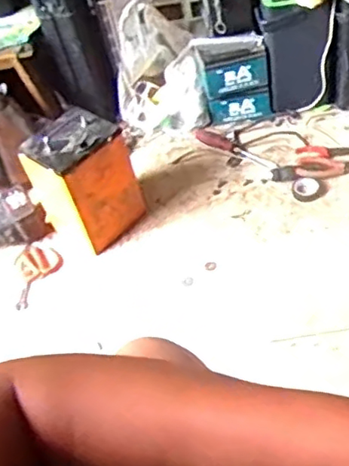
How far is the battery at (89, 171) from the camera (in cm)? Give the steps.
Edge pixels: (40, 119), (101, 252)
Physical size ≈ 30.1 cm
Apparent size = sqrt((101 - 40)^2 + (252 - 119)^2) = 146 px
Focal length ≈ 600 px
Distance from the camera = focal length * physical size / apparent size = 600 * 30.1 / 146 = 123.7 cm
